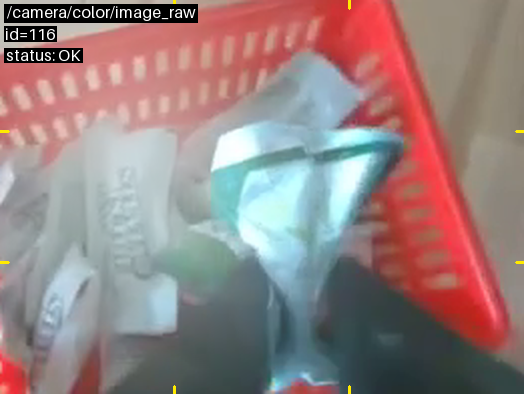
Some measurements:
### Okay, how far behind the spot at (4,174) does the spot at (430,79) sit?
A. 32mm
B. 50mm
B

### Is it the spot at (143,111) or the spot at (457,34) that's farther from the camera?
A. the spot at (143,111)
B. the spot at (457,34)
B

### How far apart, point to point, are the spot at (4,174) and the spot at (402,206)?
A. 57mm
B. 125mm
B

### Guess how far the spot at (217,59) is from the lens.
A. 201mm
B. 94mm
A

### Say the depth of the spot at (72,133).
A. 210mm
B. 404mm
A

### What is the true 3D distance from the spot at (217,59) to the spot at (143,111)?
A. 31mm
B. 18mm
A

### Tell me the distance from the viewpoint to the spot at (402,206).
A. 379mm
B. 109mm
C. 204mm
C

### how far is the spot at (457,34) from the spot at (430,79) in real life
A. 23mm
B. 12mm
A

